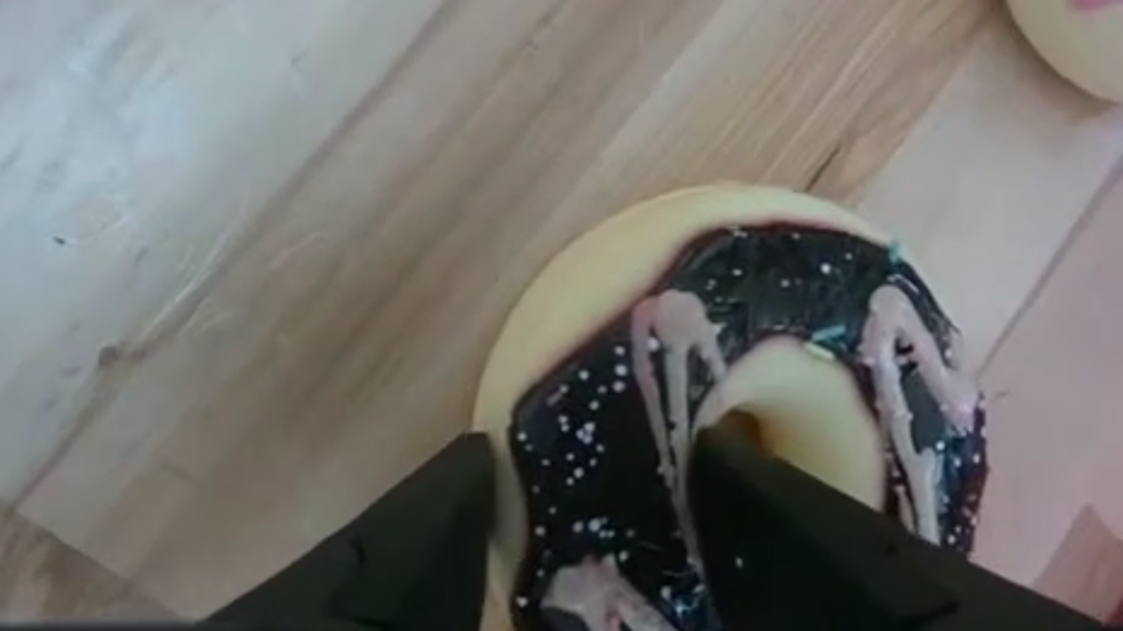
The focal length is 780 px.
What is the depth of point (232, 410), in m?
0.113
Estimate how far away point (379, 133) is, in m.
0.117
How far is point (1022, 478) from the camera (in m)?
0.161
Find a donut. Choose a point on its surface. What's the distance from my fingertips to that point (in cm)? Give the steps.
Where the fingertips would meet: pixel (600, 463), depth ≈ 11.0 cm
Donut: pixel (733, 309), depth ≈ 10.4 cm
Ahead = object depth - fingertip depth = 10.4 - 11.0 = -0.6 cm
Right of the fingertips ≈ 1.7 cm
Down from the fingertips ≈ -2.1 cm
Distance = √(ahead² + right² + down²) = √((-0.6)² + 1.7² + (-2.1)²) = 2.8 cm
